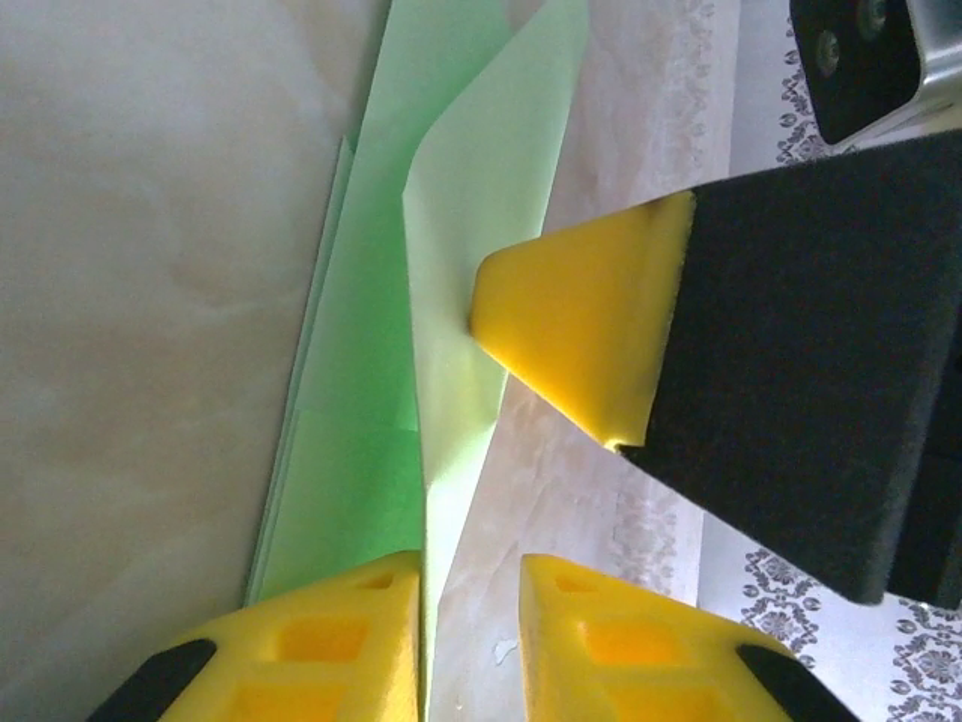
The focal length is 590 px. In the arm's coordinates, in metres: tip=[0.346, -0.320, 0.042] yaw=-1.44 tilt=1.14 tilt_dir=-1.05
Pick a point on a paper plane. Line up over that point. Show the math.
Paper plane: at (438, 301)
Where the gripper would land: (347, 551)
Gap right in the picture ≈ 0.005 m
Gap up in the picture ≈ 0.044 m
Picture right, in the arm's axes = (cos(yaw), sin(yaw)) = (cos(-1.44), sin(-1.44)) = (0.130, -0.991)
Picture up, in the arm's axes = (-sin(yaw), cos(yaw)) = (0.991, 0.130)
Move = gap right × picture right + gap up × picture up = 0.005 × (0.130, -0.991) + 0.044 × (0.991, 0.130) = (0.044, 0.001) m
Goal = tip + move = (0.346, -0.320) + (0.044, 0.001) = (0.390, -0.319) m
Distance to move = √(0.044² + 0.001²) = 0.044 m
Already lined up (within 0.02 m)? 0.044 ≥ 0.02, so no
